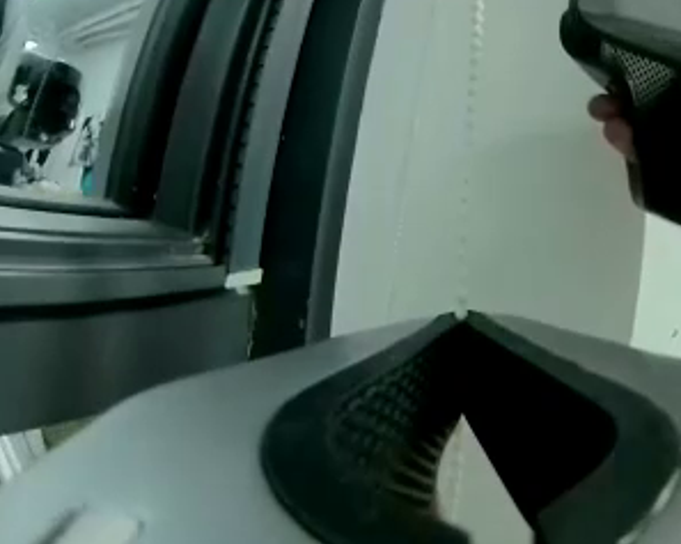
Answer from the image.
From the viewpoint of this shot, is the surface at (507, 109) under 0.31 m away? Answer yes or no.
yes
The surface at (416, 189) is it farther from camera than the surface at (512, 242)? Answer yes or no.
yes
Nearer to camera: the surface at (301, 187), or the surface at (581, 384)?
the surface at (581, 384)
